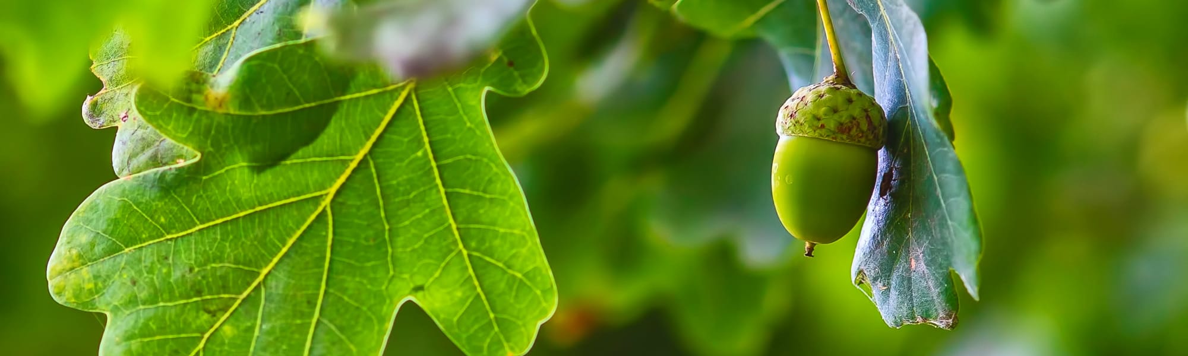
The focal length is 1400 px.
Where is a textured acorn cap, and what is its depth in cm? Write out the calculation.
Pixel: (833, 115)
Opposite edges: (779, 108), (886, 121)
Apparent size = sqrt((886 - 779)^2 + (121 - 108)^2) = 108 px
Actual size: about 1.7 cm
Distance = focal length * actual size / apparent size = 1400 * 1.7 / 108 = 22.0 cm
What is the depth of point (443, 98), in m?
0.250
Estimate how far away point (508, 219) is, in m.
0.252
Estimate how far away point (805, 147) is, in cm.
22.2
